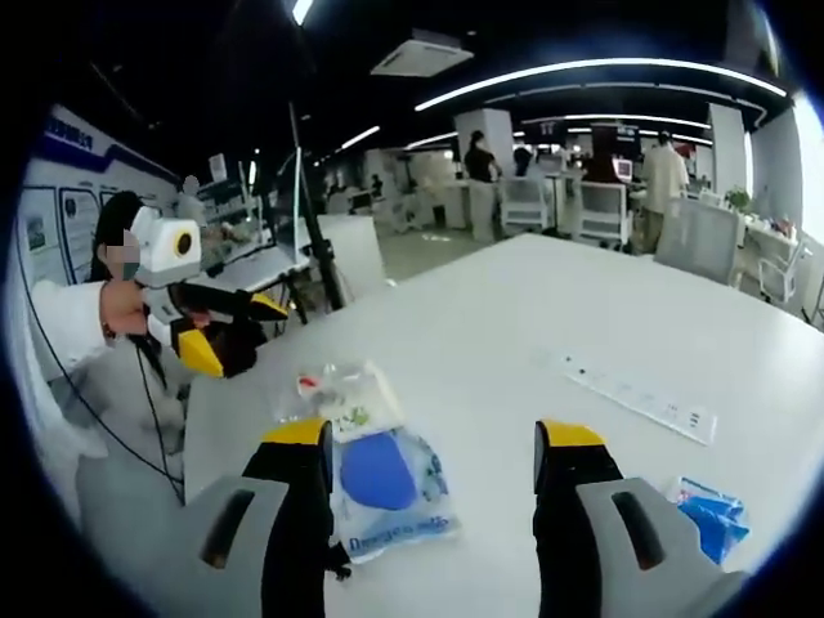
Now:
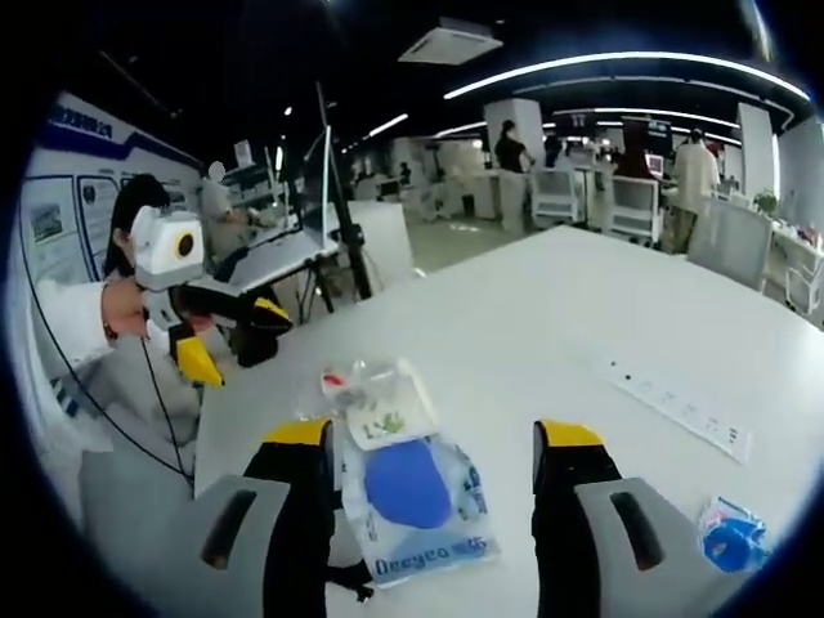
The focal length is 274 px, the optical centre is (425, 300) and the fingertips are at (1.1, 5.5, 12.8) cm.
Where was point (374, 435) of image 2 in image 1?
[344, 428]
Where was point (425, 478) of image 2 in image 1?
[392, 466]
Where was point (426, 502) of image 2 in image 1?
[393, 487]
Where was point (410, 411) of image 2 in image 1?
[375, 406]
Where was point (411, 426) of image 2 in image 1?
[376, 419]
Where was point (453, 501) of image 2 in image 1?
[418, 485]
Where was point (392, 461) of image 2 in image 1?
[362, 452]
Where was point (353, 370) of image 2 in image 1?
[324, 373]
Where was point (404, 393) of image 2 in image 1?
[369, 390]
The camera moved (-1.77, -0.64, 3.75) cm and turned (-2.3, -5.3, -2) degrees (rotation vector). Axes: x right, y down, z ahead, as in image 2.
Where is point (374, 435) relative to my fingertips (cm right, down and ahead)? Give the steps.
In image 1: (344, 428)
Lens distortion: noticeable, but triangulation still works here
Without the rotation = (344, 428) rotated by (2.3, 5.3, 2) degrees = (368, 410)
Disparity in y = 410 - 435 = -25 px
Pixels from centre = 410 - 300 = 110 px
Depth = (focal length × move down - pixels from centre × move ahead) / disparity = (274 × (-0.64) - 110 × 3.75) / (-25) = (-175.36 - 412.5) / (-25) = -587.86 / (-25) = 23.5 cm
Right of the camera ≈ -5.0 cm
Down from the camera ≈ 13.0 cm
From the fingertips = (right, down, depth) - fingertips = (-5.0, 13.0, 23.5) - (1.1, 5.5, 12.8) = (-6.1, 7.5, 10.7) cm
Between the fingers? no
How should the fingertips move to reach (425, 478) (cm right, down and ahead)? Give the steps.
In image 1: (392, 466)
Lens distortion: too large to triangulate
Estimated depth ≈ 22.1 cm
Right of the camera ≈ 0.0 cm
Down from the camera ≈ 17.0 cm
From the fingertips = (right, down, depth) - fingertips = (0.0, 17.0, 22.1) - (1.1, 5.5, 12.8) = (-1.1, 11.5, 9.3) cm
Between the fingers? no
